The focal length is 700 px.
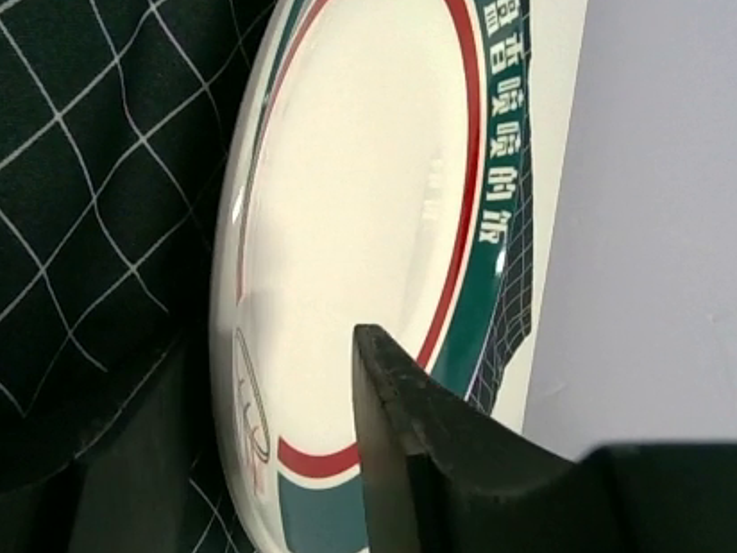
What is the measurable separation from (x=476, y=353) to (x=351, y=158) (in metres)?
0.132

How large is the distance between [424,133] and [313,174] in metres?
0.076

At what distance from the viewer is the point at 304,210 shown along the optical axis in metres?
0.169

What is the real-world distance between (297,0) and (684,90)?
0.504 metres

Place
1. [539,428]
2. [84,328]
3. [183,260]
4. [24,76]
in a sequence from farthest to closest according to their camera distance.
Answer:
[539,428] > [183,260] > [84,328] > [24,76]

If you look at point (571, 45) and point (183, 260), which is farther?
point (571, 45)

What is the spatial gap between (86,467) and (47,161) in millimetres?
51

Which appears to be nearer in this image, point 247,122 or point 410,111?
point 247,122

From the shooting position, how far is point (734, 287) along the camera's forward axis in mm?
557

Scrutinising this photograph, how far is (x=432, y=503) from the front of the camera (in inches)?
2.87

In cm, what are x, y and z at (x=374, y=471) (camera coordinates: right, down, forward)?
(0.1, 3.3, 12.1)

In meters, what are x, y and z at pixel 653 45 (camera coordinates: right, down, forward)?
(0.220, -0.179, 0.555)

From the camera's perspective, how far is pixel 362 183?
0.197 meters

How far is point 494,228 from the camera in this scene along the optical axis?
0.294 m

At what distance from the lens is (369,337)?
0.134 metres

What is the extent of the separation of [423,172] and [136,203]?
13.6 cm

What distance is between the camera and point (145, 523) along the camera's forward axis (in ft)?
0.318

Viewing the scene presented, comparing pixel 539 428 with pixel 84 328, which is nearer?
pixel 84 328

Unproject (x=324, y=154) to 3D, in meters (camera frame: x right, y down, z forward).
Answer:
(-0.011, -0.030, 0.173)

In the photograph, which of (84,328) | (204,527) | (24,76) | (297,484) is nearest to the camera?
(24,76)

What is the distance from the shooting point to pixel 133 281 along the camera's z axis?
12.2 cm

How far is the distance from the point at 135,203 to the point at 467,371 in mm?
195

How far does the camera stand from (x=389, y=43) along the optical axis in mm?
195
